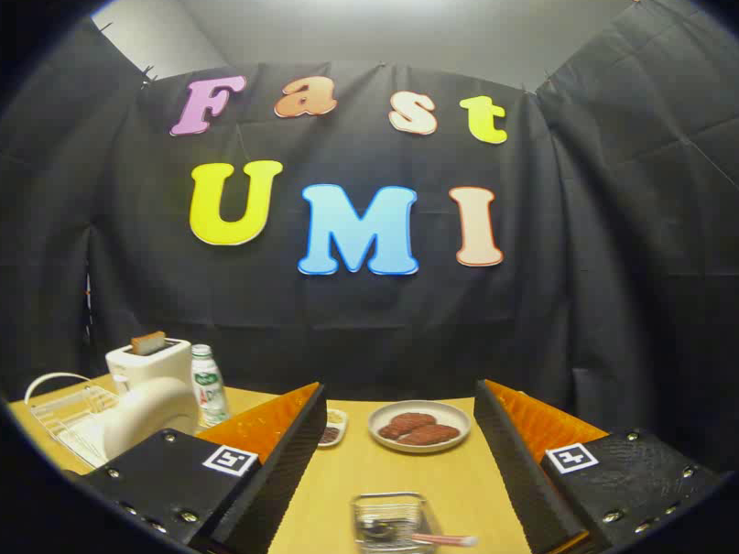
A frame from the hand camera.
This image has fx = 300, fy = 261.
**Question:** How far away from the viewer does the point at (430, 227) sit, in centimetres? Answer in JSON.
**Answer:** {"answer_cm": 88.8}

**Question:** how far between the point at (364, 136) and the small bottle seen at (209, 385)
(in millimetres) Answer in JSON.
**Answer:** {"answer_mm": 911}

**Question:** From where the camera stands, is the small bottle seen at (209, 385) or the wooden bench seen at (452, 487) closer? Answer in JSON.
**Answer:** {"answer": "wooden bench"}

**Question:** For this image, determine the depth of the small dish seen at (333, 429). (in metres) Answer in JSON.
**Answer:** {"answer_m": 0.468}

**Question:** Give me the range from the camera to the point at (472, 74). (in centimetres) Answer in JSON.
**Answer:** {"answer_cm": 95.1}

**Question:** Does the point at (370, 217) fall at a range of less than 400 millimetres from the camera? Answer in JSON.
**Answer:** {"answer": false}

